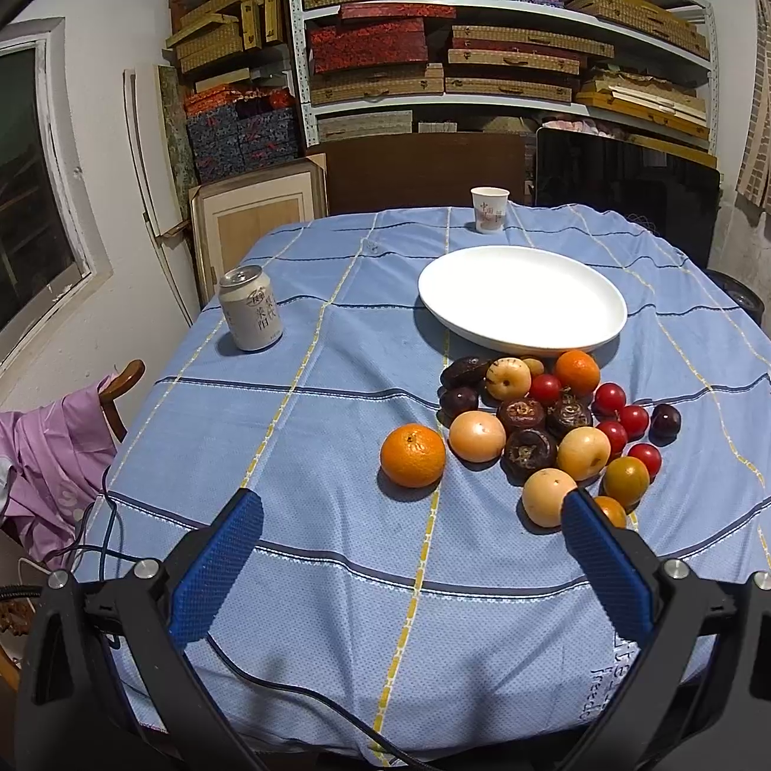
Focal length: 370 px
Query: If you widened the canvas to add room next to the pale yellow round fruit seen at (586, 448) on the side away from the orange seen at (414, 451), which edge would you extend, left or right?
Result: Right
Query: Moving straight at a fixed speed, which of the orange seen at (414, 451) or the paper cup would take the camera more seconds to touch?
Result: The paper cup
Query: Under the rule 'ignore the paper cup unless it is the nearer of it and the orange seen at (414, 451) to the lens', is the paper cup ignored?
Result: Yes
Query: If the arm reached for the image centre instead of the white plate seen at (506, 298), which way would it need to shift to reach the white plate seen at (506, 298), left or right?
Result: Right
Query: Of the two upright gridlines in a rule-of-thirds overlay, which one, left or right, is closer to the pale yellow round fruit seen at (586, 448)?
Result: Right
